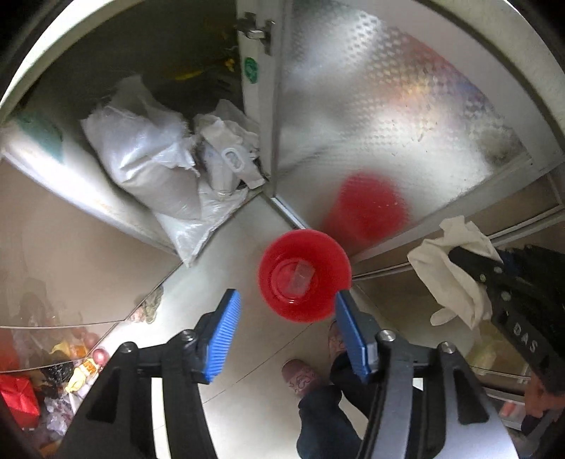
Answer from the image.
Prompt: Tell me the distance from the viewpoint to the surface at (136, 125).
Response: Approximately 0.281 meters

Prompt: Tell me the distance from the viewpoint to the surface at (364, 141).
Response: Approximately 0.256 meters

Prompt: Tell me the distance from the viewpoint to the surface at (226, 150).
Response: Approximately 0.501 meters

Prompt: Tell me the distance from the viewpoint to the surface at (132, 227).
Response: Approximately 0.368 meters

